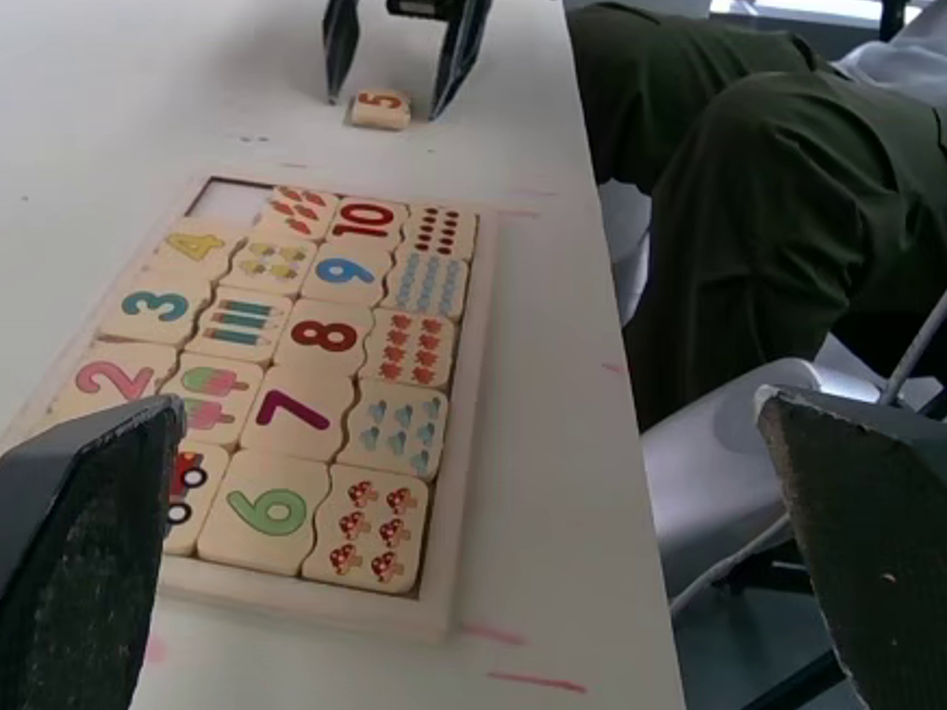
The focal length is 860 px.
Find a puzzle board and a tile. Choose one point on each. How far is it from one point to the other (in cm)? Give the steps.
Puzzle board: pixel (313, 320), depth ≈ 28.9 cm
Tile: pixel (259, 526), depth ≈ 22.1 cm
Offset in the image plane ≈ 5.4 cm
Depth offset = 28.9 - 22.1 = 6.8 cm
Total distance = sqrt(offset in the image plane^2 + depth offset^2) = sqrt(5.4^2 + 6.8^2) = 8.7 cm
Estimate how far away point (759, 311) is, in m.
0.785
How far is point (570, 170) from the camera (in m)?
0.398
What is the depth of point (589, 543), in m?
0.231
